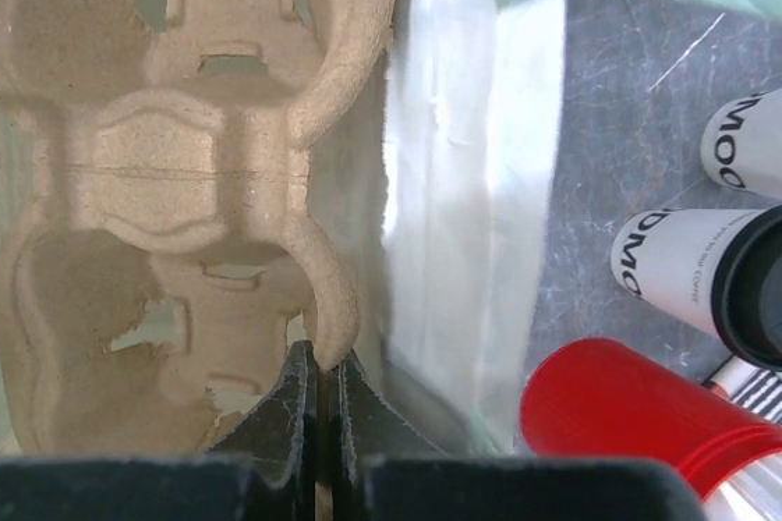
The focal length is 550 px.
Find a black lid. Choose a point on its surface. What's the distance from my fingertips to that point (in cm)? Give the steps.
Where the fingertips would meet: pixel (326, 357), depth ~ 14.9 cm
Black lid: pixel (746, 294), depth ~ 27.1 cm
Ahead = object depth - fingertip depth = 27.1 - 14.9 = 12.2 cm
Right of the fingertips ~ 20.9 cm
Down from the fingertips ~ -1.4 cm
Total distance = sqrt(ahead**2 + right**2 + down**2) = sqrt(12.2**2 + 20.9**2 + (-1.4)**2) = 24.2 cm
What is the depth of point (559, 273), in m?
0.383
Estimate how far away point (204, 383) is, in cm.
17.5
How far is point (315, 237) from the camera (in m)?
0.121
